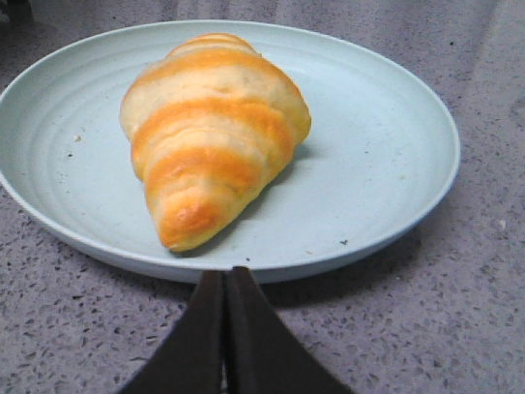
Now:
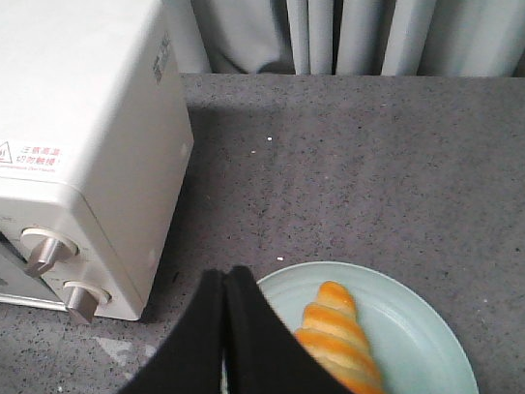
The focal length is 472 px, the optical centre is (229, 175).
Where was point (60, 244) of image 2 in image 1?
out of view
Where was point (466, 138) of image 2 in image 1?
out of view
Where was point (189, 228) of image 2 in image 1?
[24, 32]
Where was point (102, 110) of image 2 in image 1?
out of view
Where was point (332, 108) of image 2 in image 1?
out of view
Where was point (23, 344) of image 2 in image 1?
out of view
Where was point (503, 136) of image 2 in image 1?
out of view
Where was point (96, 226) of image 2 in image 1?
out of view
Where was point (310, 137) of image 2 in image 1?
out of view
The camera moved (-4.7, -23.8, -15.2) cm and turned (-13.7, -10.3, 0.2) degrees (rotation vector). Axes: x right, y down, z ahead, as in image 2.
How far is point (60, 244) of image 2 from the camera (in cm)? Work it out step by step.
Match in image 1: out of view, so can't triangulate
Depth ≈ 29.4 cm
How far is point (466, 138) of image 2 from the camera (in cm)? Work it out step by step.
Match in image 1: out of view, so can't triangulate
Depth ≈ 51.7 cm
